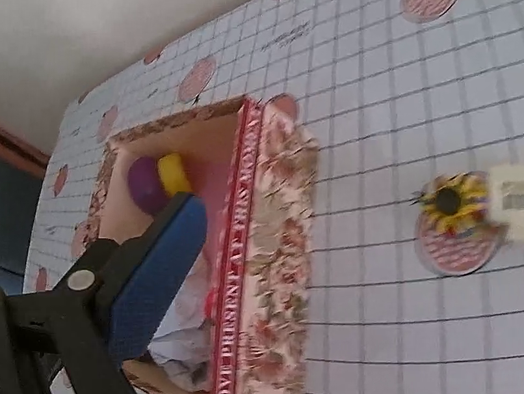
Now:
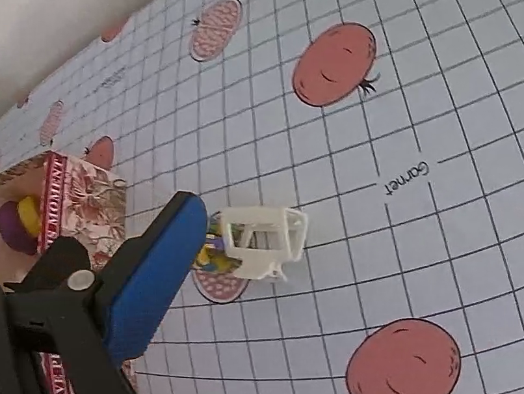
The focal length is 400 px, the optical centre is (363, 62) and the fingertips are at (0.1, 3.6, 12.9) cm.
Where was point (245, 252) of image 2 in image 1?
[514, 214]
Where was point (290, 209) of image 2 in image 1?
out of view
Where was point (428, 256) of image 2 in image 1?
out of view
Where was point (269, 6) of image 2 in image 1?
out of view
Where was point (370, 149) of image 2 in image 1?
out of view
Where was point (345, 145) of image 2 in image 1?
out of view
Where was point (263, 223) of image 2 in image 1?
out of view
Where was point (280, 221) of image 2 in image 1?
out of view
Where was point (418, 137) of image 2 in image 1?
out of view
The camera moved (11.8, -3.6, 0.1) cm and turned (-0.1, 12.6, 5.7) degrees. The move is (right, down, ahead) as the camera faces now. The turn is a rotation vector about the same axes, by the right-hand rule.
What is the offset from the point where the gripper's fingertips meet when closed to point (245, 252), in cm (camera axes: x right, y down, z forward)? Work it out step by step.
Match in image 1: (514, 214)
Lens distortion: too large to triangulate
Estimated depth ~ 22.0 cm
Right of the camera ~ -7.3 cm
Down from the camera ~ 11.7 cm
From the fingertips = (right, down, depth) - fingertips = (-7.3, 11.7, 22.0) - (0.1, 3.6, 12.9) = (-7.4, 8.1, 9.1) cm
Between the fingers? no
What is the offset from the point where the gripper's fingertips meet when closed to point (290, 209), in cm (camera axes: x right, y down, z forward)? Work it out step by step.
Match in image 1: out of view, so can't triangulate
Estimated depth ~ 22.5 cm
Right of the camera ~ -4.3 cm
Down from the camera ~ 8.8 cm
From the fingertips = (right, down, depth) - fingertips = (-4.3, 8.8, 22.5) - (0.1, 3.6, 12.9) = (-4.4, 5.2, 9.6) cm
Between the fingers? no
